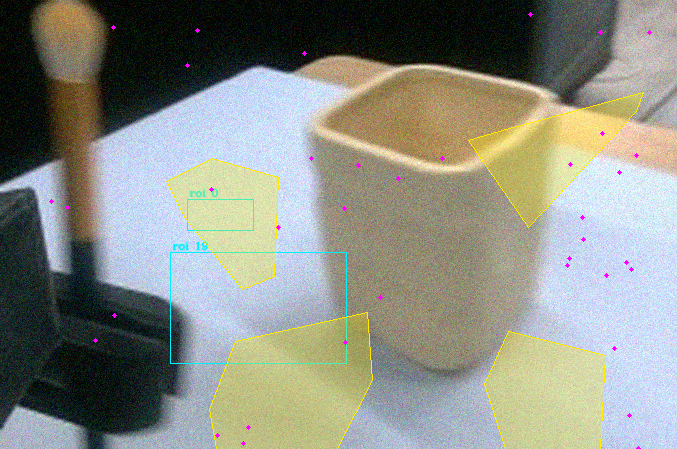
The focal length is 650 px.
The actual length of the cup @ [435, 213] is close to 13.4 cm.
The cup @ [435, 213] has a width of 9.6 cm.
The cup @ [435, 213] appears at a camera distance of 23.5 cm.
